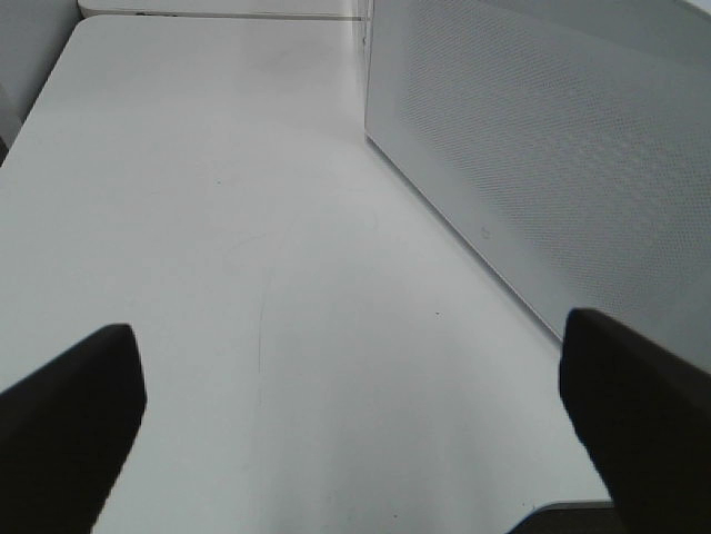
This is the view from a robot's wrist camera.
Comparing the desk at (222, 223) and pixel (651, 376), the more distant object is the desk at (222, 223).
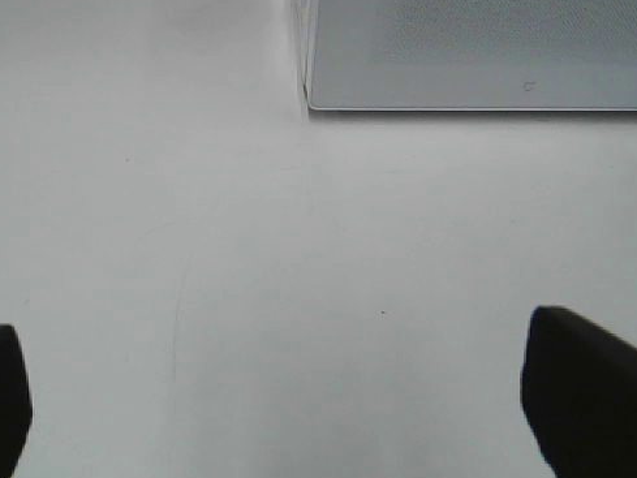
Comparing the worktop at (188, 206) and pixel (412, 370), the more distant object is the worktop at (188, 206).
